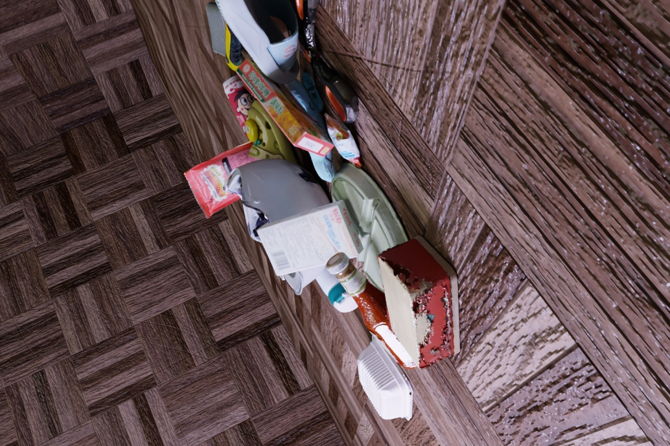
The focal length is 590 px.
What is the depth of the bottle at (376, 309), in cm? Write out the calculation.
Opposite edges: (336, 253), (414, 367)
Physical size ≈ 20.0 cm
Size in pixels = √((414 - 336)² + (367 - 253)²) = 138 px
Distance from the camera = focal length × physical size / size in pixels = 590 × 20.0 / 138 = 85.5 cm
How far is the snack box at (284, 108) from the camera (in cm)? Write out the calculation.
Opposite edges: (240, 64), (324, 156)
Physical size ≈ 17.1 cm
Size in pixels = √((324 - 240)² + (156 - 64)²) = 125 px
Distance from the camera = focal length × physical size / size in pixels = 590 × 17.1 / 125 = 80.7 cm
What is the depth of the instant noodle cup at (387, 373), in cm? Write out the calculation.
Opposite edges: (365, 349), (409, 420)
Physical size ≈ 16.9 cm
Size in pixels = √((409 - 365)² + (420 - 349)²) = 84 px
Distance from the camera = focal length × physical size / size in pixels = 590 × 16.9 / 84 = 118.7 cm
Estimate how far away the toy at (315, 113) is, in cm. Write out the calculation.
Opposite edges: (295, 79), (331, 182)
Physical size ≈ 16.4 cm
Size in pixels = √((331 - 295)² + (182 - 79)²) = 109 px
Distance from the camera = focal length × physical size / size in pixels = 590 × 16.4 / 109 = 88.8 cm
